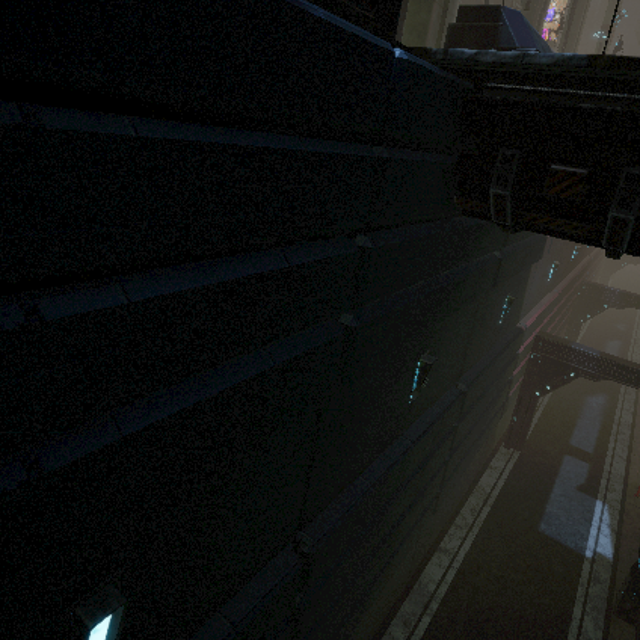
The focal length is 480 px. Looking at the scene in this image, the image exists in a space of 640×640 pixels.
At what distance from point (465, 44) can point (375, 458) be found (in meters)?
8.75

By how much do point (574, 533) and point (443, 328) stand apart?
453 inches

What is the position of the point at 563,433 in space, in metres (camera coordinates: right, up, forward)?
(10.59, -4.76, 21.85)

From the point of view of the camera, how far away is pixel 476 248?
8.33m

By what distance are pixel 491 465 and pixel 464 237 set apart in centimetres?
1380

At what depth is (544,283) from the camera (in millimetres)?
17688

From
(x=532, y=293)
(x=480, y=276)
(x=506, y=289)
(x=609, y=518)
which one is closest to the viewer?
(x=480, y=276)

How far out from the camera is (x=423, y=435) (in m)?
9.45

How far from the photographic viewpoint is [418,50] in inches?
202

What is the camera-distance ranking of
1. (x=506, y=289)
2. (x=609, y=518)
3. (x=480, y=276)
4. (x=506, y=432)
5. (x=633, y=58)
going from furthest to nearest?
(x=506, y=432) > (x=609, y=518) > (x=506, y=289) > (x=480, y=276) > (x=633, y=58)

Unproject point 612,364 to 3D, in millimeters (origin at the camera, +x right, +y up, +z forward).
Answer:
(10131, -1420, 17152)

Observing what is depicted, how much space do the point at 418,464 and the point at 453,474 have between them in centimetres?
394

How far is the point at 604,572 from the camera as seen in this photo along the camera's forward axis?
1518cm

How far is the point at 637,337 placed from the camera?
117 ft

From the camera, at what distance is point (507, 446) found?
20069 millimetres

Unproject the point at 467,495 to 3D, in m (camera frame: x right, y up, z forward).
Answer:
(4.97, -5.77, 17.22)

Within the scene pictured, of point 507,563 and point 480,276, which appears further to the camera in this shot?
point 507,563

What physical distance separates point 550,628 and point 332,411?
11098 millimetres

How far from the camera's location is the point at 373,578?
988 cm

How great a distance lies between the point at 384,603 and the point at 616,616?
6643mm

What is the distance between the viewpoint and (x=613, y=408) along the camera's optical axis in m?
24.8

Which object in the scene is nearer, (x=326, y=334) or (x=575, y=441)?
(x=326, y=334)
